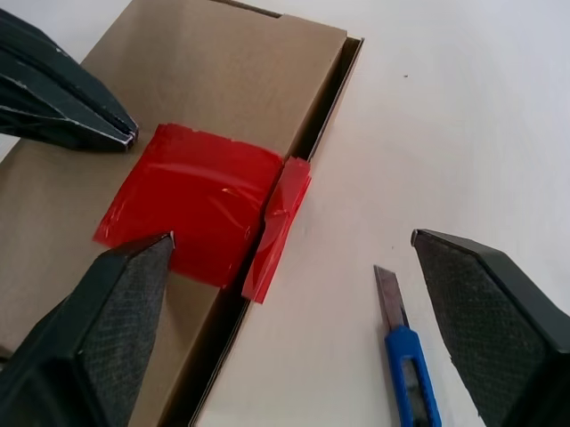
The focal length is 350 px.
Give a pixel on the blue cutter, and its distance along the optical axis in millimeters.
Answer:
(411,379), 150 millimeters

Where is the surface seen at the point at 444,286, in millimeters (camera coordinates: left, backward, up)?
(-40, -85, -18)

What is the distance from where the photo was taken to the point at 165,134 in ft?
0.379

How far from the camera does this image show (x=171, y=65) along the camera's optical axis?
0.130 metres

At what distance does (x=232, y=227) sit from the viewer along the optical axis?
103mm

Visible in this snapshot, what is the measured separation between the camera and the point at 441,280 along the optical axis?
0.287 feet

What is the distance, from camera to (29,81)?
10.2 centimetres

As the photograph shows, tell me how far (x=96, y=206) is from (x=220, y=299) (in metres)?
0.048

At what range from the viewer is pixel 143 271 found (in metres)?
0.078

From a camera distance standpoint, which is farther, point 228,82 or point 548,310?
point 228,82

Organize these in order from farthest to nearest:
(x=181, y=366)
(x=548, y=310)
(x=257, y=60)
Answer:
(x=257, y=60) > (x=181, y=366) > (x=548, y=310)

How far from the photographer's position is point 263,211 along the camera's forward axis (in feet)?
0.348

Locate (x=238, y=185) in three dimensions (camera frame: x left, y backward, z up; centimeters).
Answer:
(1.3, -10.7, 0.8)

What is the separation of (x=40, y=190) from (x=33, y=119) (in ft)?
0.072

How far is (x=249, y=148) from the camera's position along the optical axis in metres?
0.113

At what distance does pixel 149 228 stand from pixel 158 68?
0.211 ft

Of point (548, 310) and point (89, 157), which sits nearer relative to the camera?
point (548, 310)
